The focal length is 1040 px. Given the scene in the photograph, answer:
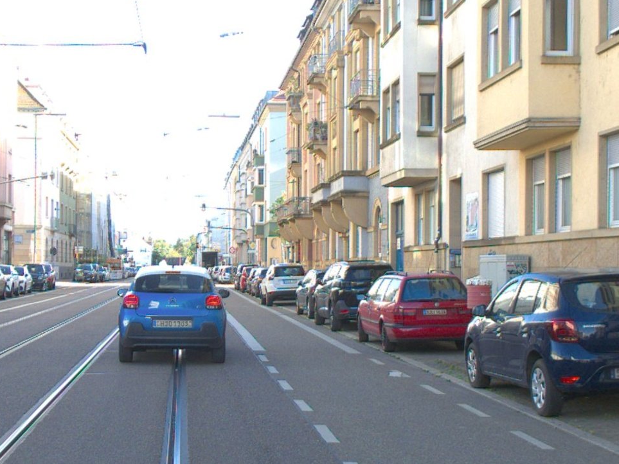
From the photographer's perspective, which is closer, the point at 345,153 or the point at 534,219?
the point at 534,219

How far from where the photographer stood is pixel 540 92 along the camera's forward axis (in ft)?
67.7

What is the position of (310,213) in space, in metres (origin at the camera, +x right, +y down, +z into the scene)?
(0.04, -1.02, 61.53)

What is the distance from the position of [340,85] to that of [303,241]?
16.1 m

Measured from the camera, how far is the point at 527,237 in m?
23.5

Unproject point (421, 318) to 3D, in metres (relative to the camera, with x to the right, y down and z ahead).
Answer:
(2.02, 1.50, 19.02)

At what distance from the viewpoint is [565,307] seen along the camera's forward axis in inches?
443

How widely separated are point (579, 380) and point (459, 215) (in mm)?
19554

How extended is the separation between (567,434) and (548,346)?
3.94 ft

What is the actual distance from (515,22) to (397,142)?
1068 centimetres

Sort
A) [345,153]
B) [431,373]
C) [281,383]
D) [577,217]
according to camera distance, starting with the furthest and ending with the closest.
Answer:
[345,153], [577,217], [431,373], [281,383]

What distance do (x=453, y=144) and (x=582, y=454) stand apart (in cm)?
2144

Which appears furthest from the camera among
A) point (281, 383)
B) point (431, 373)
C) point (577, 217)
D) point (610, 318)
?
point (577, 217)

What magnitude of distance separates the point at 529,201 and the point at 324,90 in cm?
3359

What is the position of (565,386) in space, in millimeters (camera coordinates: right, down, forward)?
(2689, 1561, 11198)

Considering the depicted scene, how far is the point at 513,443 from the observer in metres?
9.68

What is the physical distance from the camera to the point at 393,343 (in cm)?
1963

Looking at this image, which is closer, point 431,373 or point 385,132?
point 431,373

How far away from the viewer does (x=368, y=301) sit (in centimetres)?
2164

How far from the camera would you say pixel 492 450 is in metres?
9.19

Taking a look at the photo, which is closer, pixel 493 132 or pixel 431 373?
pixel 431 373

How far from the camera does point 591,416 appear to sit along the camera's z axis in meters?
11.3

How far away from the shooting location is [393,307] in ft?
62.9
